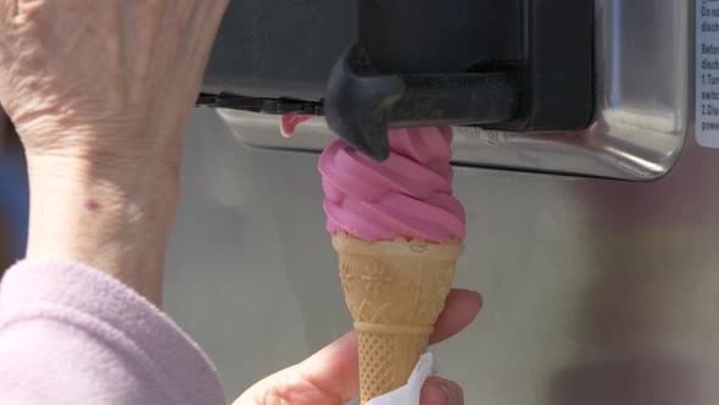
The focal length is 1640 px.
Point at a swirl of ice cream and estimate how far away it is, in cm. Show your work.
Pixel: (394, 189)
Opposite edges: (324, 189), (451, 189)
Apparent span = 451 - 324 = 127 px
Physical span ≈ 5.2 cm
Depth = focal length × physical span / apparent span = 1640 × 5.2 / 127 = 67.1 cm
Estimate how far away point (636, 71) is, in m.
0.68
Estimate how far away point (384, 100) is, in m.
0.58
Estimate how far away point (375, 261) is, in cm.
67.7
